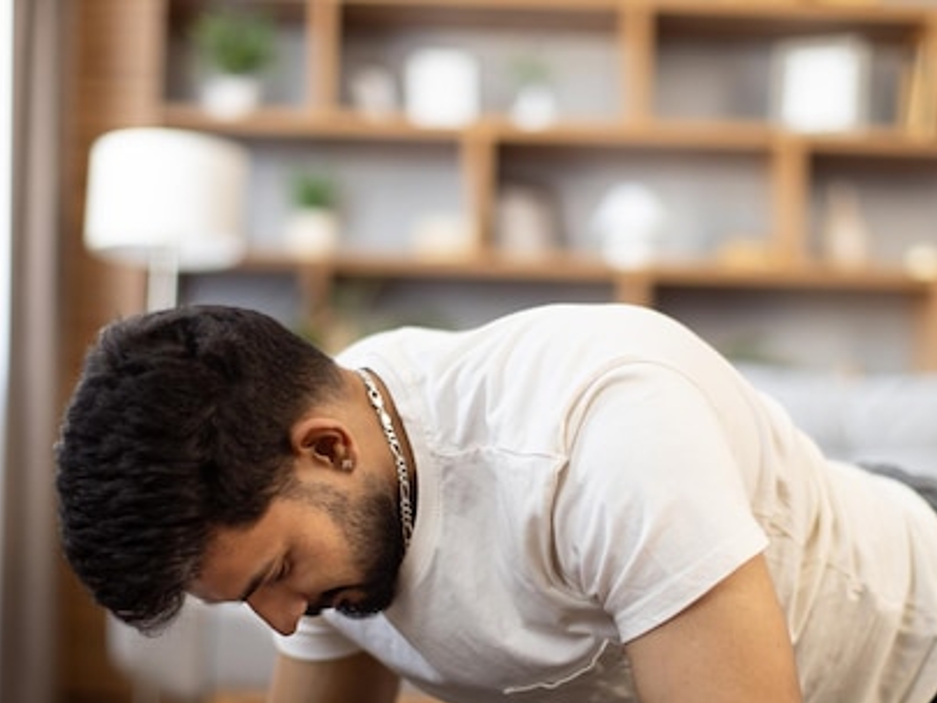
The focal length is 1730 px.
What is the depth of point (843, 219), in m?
5.266
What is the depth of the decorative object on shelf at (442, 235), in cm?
505.1
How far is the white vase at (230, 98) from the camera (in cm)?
503.5
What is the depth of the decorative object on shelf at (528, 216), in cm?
516.4
